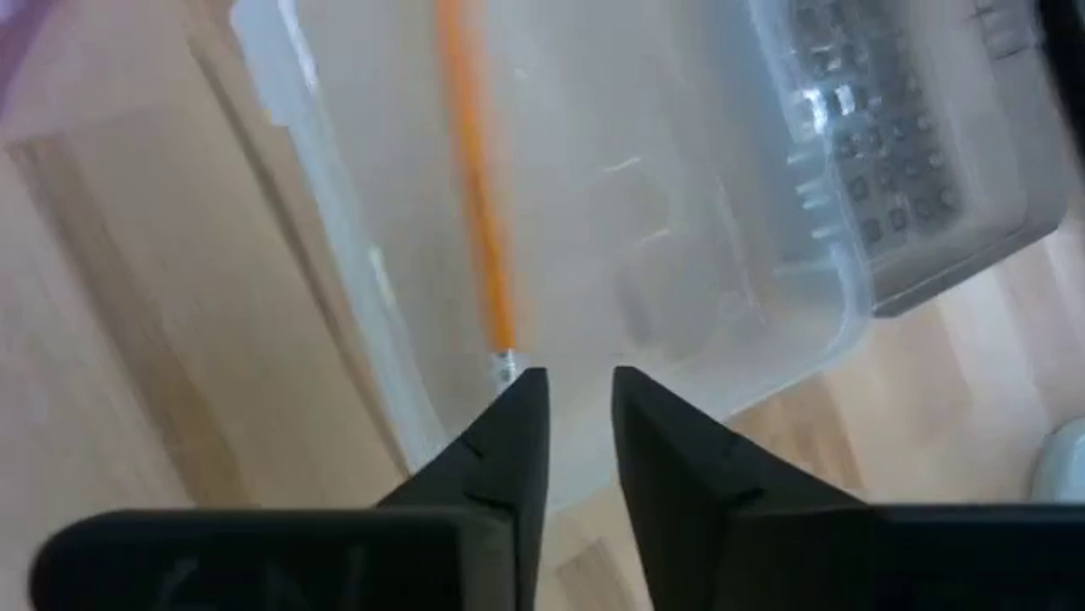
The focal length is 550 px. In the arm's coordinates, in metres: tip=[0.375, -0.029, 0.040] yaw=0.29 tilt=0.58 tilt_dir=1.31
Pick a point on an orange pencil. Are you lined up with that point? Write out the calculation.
Orange pencil: pixel (473, 185)
Where the gripper would land: (520, 389)
Gap right in the image ≈ -0.016 m
Gap up in the image ≈ 0.056 m
Image right, in the arm's axes = (cos(yaw), sin(yaw)) = (cos(0.29), sin(0.29)) = (0.958, 0.286)
Image up, in the arm's axes = (-sin(yaw), cos(yaw)) = (-0.286, 0.958)
Move = gap right × image right + gap up × image up = -0.016 × (0.958, 0.286) + 0.056 × (-0.286, 0.958) = (-0.031, 0.049) m
Target = tip + move = (0.375, -0.029) + (-0.031, 0.049) = (0.344, 0.020) m
Length of the move = √((-0.031)² + 0.049²) = 0.058 m
Lined up (within 0.02 m)? 0.058 ≥ 0.02, so no
